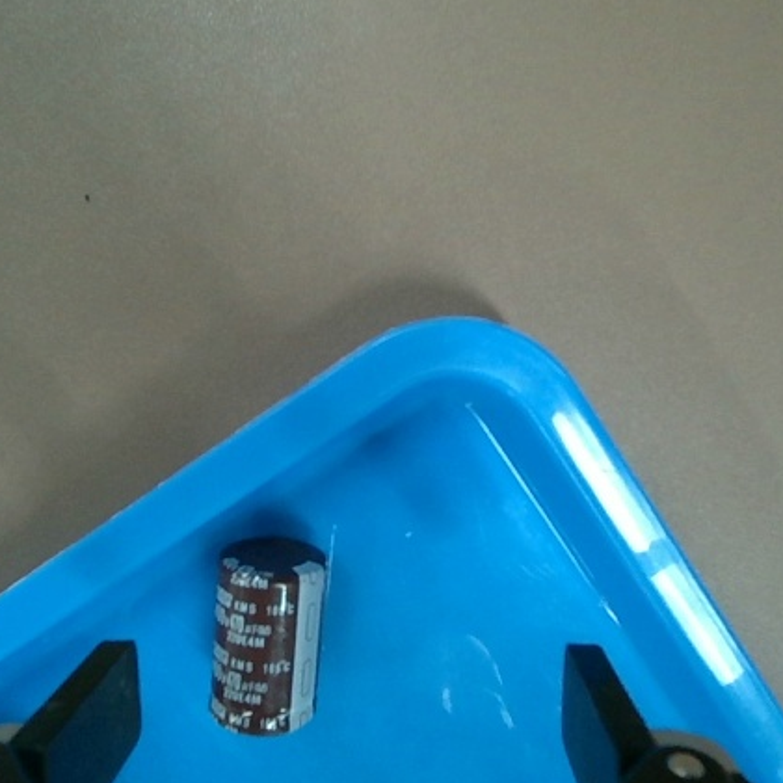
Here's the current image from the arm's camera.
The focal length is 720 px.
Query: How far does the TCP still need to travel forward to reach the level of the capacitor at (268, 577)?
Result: about 20 mm
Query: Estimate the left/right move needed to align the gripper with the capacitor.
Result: 22 mm to the left
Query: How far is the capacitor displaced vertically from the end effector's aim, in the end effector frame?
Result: 18 mm up
